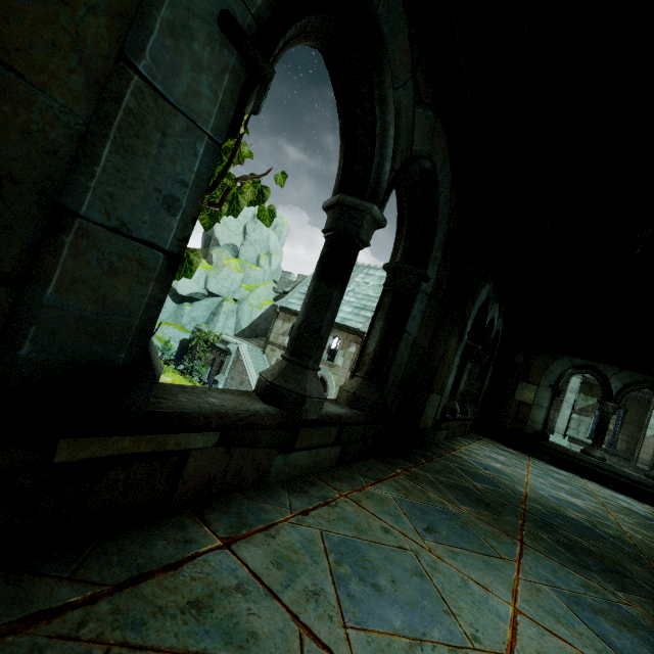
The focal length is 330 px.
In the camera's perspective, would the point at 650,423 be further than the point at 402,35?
Yes

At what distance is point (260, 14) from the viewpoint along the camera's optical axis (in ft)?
3.30

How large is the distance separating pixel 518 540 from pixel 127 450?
2354mm

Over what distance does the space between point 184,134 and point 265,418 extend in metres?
1.10

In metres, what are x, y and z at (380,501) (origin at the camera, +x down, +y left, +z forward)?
(1.03, -0.32, 1.94)

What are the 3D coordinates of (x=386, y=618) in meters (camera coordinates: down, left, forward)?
(0.94, -0.19, 1.06)

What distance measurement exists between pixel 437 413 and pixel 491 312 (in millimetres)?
2150

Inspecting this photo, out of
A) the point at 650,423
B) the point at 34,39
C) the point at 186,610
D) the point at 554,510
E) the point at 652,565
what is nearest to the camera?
the point at 34,39

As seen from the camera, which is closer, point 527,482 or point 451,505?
point 451,505

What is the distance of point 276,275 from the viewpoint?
3553 cm

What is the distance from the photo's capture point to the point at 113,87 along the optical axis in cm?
77

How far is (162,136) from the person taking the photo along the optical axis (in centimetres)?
88

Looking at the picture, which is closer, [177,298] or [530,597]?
[530,597]

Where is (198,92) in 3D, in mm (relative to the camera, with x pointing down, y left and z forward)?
(-660, 361, 921)

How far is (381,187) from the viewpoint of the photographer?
5.81ft

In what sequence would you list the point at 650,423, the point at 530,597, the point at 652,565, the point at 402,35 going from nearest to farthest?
1. the point at 530,597
2. the point at 402,35
3. the point at 652,565
4. the point at 650,423

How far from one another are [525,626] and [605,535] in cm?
244

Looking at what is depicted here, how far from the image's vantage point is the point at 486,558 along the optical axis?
5.58ft

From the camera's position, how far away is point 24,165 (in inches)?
27.2

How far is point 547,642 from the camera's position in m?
1.22

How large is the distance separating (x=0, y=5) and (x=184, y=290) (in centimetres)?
3060

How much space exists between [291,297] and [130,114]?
2631cm

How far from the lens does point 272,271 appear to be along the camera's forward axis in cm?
3384
